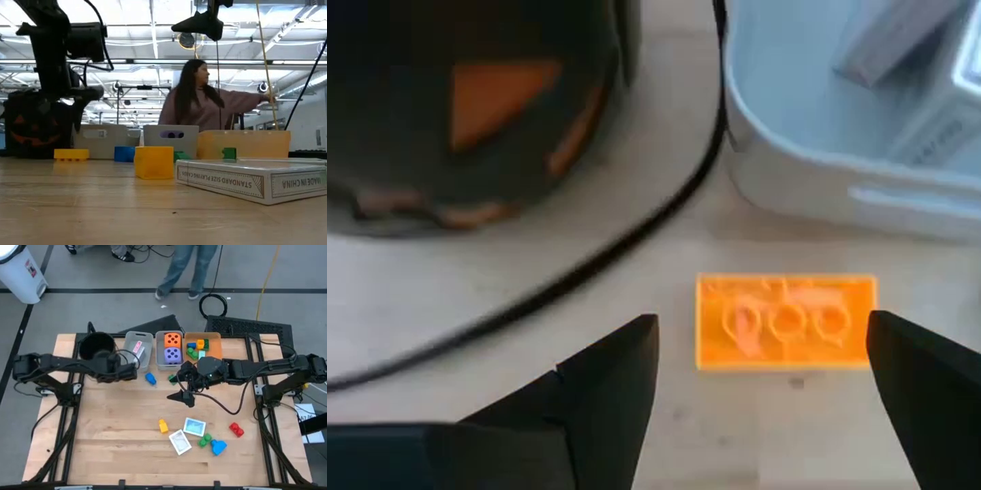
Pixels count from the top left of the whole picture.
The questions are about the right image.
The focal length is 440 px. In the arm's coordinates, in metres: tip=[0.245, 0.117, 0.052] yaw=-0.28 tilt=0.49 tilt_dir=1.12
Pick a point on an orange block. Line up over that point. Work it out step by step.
Orange block: pixel (785, 323)
Where the gripper would land: (737, 321)
Offset right in the image ~ 0.017 m
Offset up in the image ~ -0.001 m
Image right, in the arm's axes = (cos(yaw), sin(yaw)) = (cos(-0.28), sin(-0.28)) = (0.961, -0.276)
Image up, in the arm's axes = (-sin(yaw), cos(yaw)) = (0.276, 0.961)
Move = offset right * image right + offset up * image up = 0.017 * (0.961, -0.276) + (-0.001) * (0.276, 0.961) = (0.016, -0.006) m
Target = tip + move = (0.245, 0.117) + (0.016, -0.006) = (0.261, 0.111) m
Length of the move = sqrt(0.016**2 + (-0.006)**2) = 0.017 m
Lined up already (within 0.02 m)? 0.017 < 0.02, so yes
